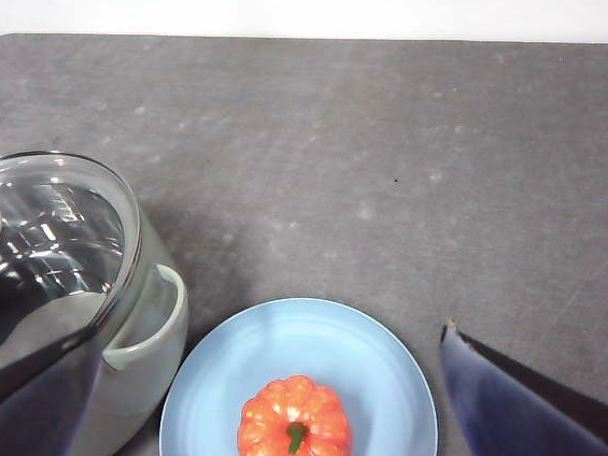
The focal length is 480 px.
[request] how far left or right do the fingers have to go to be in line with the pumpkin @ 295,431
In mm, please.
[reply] Something like 15 millimeters right.
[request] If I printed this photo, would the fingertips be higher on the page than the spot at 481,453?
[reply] Yes.
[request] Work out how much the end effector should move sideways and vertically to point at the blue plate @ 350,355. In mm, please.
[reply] Just 64 millimeters right and 155 millimeters down.
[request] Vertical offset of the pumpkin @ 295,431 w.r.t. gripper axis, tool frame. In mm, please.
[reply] 148 millimeters down in the tool frame.
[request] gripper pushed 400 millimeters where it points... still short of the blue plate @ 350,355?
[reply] no
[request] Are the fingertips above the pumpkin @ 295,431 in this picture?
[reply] Yes.
